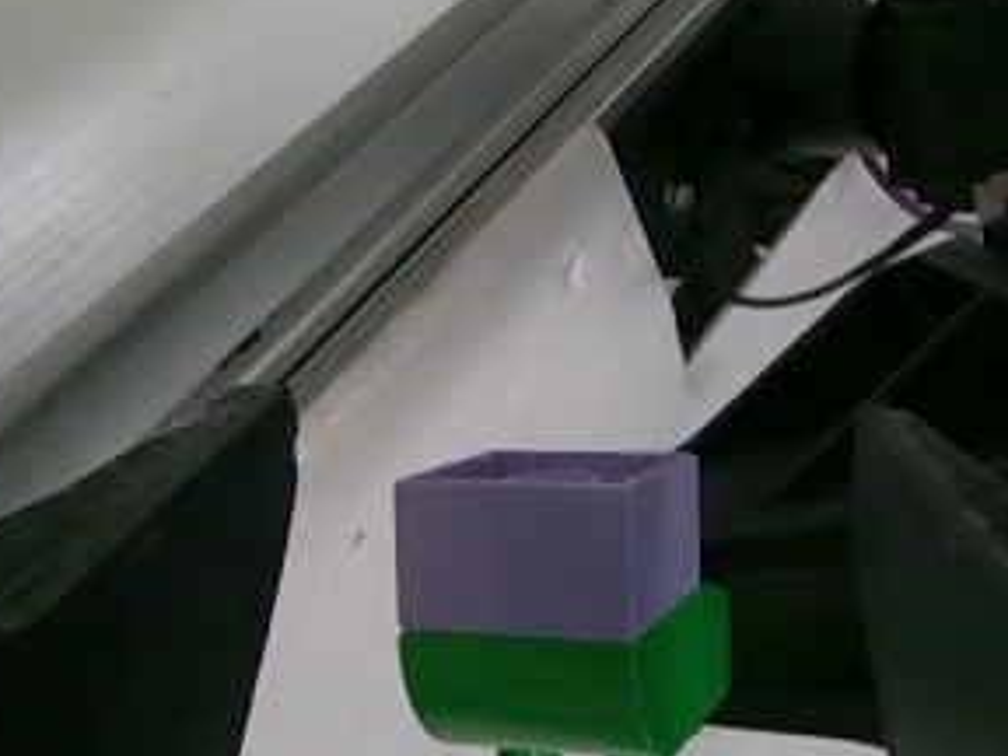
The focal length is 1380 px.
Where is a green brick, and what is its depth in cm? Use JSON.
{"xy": [638, 698], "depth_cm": 16.9}
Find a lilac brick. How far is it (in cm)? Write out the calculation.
Location: (516, 540)
Endpoints: (397, 546), (698, 546)
Size in the image = 698 - 397 = 301 px
Physical size: about 3.9 cm
Distance = focal length * physical size / size in the image = 1380 * 3.9 / 301 = 17.9 cm
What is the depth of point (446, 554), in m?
0.17
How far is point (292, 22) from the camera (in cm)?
40.1
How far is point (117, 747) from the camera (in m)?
0.10
